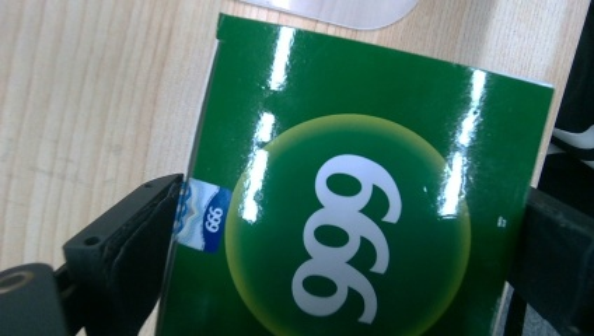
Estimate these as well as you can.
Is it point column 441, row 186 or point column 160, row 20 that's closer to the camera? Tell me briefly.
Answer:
Pretty sure it's point column 441, row 186.
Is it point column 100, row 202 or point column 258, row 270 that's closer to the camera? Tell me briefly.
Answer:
Pretty sure it's point column 258, row 270.
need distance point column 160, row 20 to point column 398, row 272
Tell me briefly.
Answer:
It comes to 0.150 metres.
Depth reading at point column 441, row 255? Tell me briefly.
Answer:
0.067 metres from the camera.
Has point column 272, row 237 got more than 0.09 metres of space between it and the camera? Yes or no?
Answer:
No.
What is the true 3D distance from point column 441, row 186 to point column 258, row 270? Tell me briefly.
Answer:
roughly 0.044 metres
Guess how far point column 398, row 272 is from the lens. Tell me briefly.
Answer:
The camera is 0.067 metres from point column 398, row 272.
